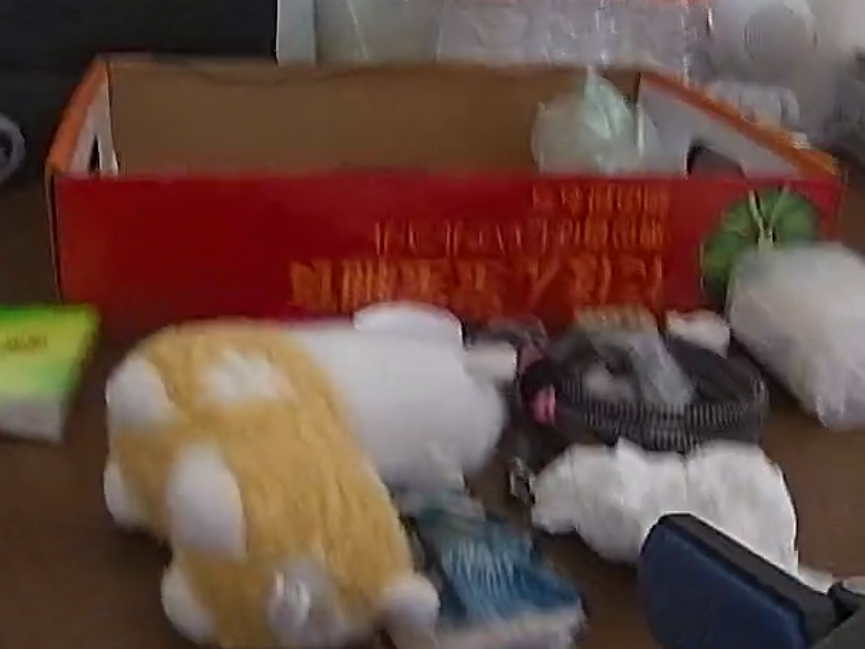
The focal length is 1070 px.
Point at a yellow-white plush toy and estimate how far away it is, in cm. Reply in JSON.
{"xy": [256, 443], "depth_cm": 24.4}
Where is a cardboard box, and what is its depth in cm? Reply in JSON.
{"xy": [202, 187], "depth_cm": 37.9}
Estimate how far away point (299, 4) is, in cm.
69.6
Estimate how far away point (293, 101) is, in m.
0.59
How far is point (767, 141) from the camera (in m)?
0.47
